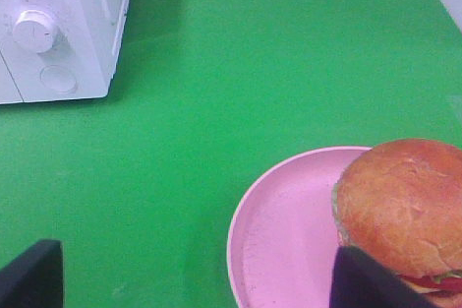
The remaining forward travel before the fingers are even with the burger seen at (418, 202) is 16.4 centimeters.
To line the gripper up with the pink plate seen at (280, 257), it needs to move 6.7 centimeters to the right.
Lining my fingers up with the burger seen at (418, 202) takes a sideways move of 13.4 centimeters to the right.
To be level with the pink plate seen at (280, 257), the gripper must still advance 22.8 centimeters.
